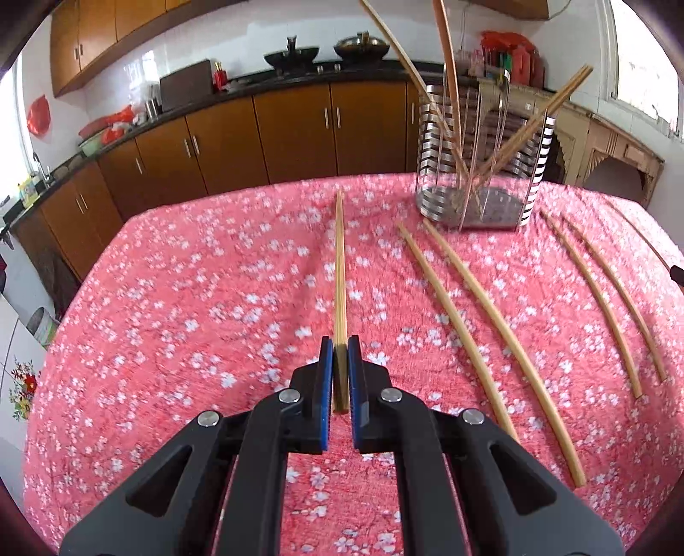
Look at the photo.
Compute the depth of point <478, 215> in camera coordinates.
231 millimetres.
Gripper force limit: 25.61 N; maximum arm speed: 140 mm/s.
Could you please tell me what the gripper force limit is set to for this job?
The gripper force limit is set to 25.61 N.
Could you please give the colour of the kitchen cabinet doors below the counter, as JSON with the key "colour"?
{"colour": "brown"}
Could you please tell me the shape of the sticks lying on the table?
The sticks are long, thin and mostly straight.
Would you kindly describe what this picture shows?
A black two-fingered gripper is positioned over a table with a floral cloth, where several sticks lie near a metal holder, with kitchen cabinets and a counter in the background.
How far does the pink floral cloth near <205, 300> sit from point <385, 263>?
151 millimetres.
